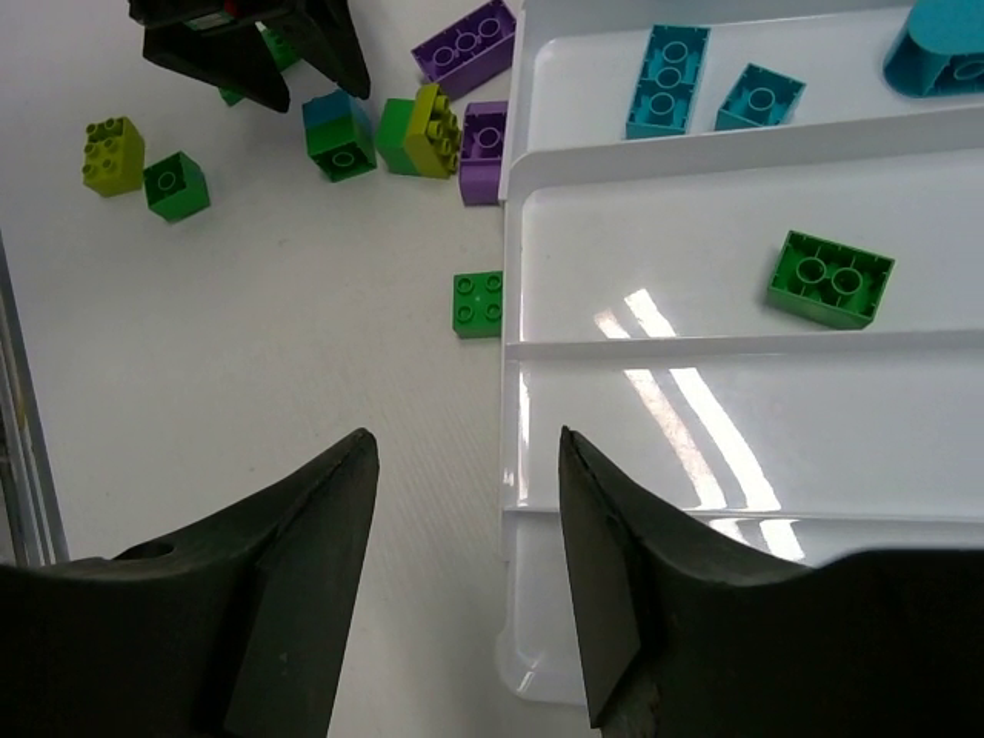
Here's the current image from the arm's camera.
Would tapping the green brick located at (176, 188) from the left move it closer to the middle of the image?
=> Yes.
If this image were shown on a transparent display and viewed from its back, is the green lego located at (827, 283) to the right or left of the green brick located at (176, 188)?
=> Left.
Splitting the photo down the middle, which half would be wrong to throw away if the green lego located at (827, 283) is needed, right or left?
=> Right.
